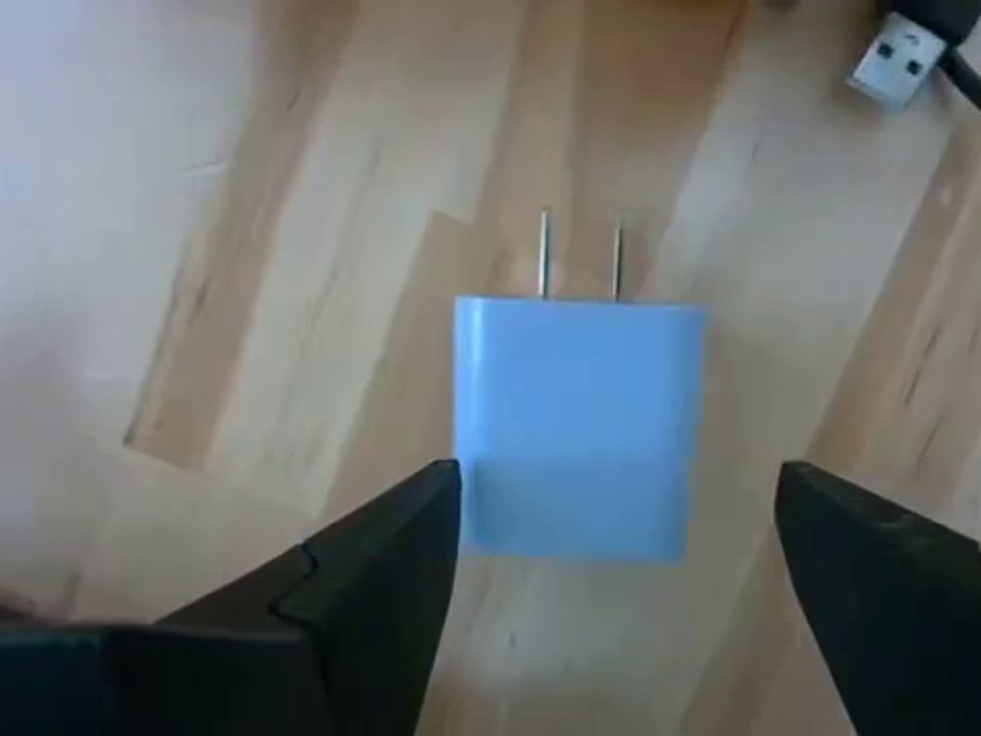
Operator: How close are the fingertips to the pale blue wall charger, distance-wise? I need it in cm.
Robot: 2.2 cm
